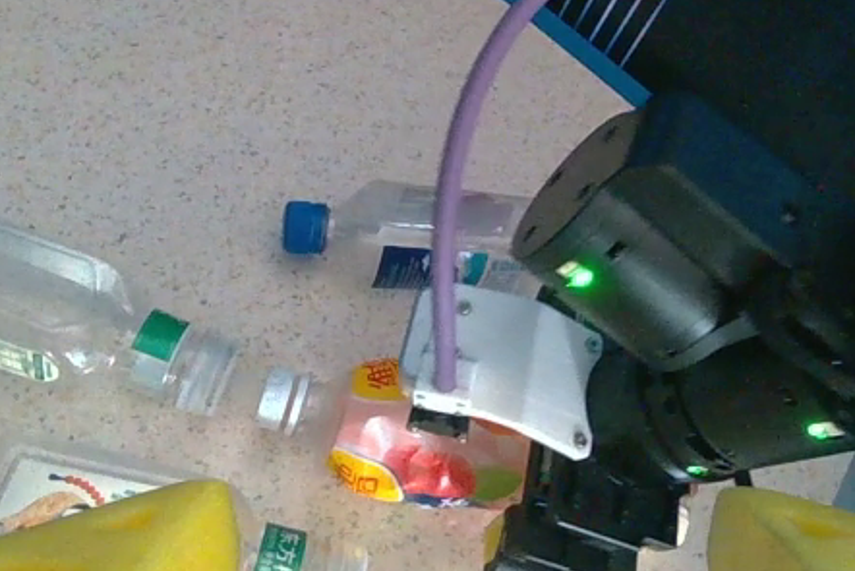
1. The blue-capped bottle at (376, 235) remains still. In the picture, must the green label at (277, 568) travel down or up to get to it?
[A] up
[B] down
A
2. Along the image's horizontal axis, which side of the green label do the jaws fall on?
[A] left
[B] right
B
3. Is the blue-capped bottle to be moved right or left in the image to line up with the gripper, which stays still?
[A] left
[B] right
B
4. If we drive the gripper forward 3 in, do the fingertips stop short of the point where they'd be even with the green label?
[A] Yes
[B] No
A
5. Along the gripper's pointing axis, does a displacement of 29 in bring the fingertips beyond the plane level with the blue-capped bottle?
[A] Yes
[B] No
A
